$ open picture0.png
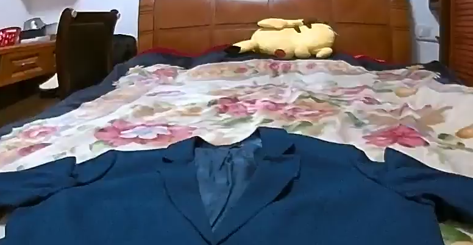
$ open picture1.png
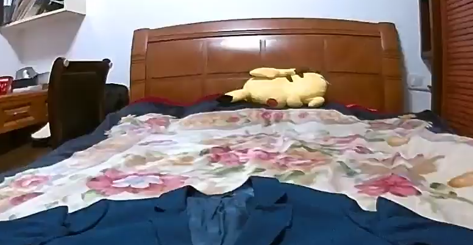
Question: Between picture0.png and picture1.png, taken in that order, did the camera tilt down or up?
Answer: up

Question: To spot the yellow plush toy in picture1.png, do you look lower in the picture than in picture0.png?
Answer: yes

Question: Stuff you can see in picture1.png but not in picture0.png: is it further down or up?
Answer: up

